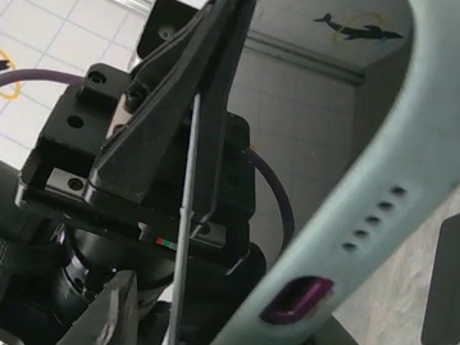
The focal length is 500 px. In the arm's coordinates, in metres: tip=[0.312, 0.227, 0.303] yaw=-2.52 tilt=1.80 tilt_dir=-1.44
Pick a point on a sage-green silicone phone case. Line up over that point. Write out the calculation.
Sage-green silicone phone case: at (419, 99)
Spot straight below the gripper: right of the image
Gap right in the image ≈ 0.037 m, ignoring height (the point only appears left of the landing spot because of the viewpoint)
Gap up in the image ≈ -0.051 m
Image right, in the arm's axes = (cos(yaw), sin(yaw)) = (cos(-2.52), sin(-2.52)) = (-0.813, -0.582)
Image up, in the arm's axes = (-sin(yaw), cos(yaw)) = (0.582, -0.813)
Move = gap right * image right + gap up * image up = 0.037 * (-0.813, -0.582) + (-0.051) * (0.582, -0.813) = (-0.060, 0.020) m
Target = tip + move = (0.312, 0.227) + (-0.060, 0.020) = (0.252, 0.247) m
Length of the move = sqrt((-0.060)^2 + 0.020^2) = 0.063 m
Lined up to begin with (within 0.02 m)? 0.063 >= 0.02, so no
